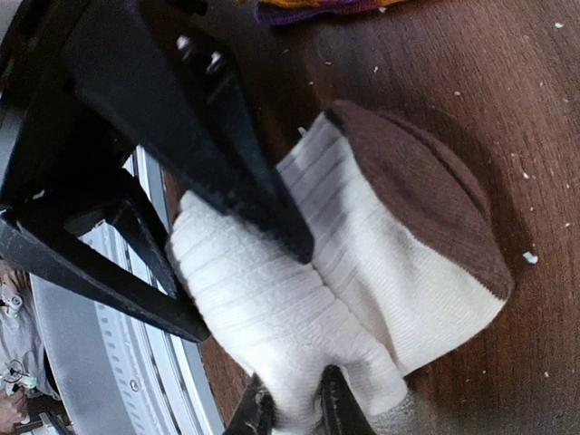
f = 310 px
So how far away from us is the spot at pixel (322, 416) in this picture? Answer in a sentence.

The depth of the spot at pixel (322, 416) is 7 centimetres.

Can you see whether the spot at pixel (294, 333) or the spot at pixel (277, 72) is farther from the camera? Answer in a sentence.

Between the spot at pixel (294, 333) and the spot at pixel (277, 72), the more distant from the lens is the spot at pixel (277, 72).

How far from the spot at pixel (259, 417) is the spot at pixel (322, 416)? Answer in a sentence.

The real-world distance between the spot at pixel (322, 416) and the spot at pixel (259, 417) is approximately 2 centimetres.

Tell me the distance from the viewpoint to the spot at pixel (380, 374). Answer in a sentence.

The spot at pixel (380, 374) is at a depth of 8 centimetres.

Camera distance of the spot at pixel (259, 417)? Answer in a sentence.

The camera sees the spot at pixel (259, 417) at a depth of 6 centimetres.

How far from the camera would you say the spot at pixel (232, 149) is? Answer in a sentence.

Along the camera's viewing axis, the spot at pixel (232, 149) is 7 centimetres out.

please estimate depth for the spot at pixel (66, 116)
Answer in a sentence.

Measured from the camera, the spot at pixel (66, 116) is 6 centimetres away.

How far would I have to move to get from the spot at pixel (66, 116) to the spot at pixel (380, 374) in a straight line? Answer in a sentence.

The straight-line distance between the spot at pixel (66, 116) and the spot at pixel (380, 374) is 11 centimetres.

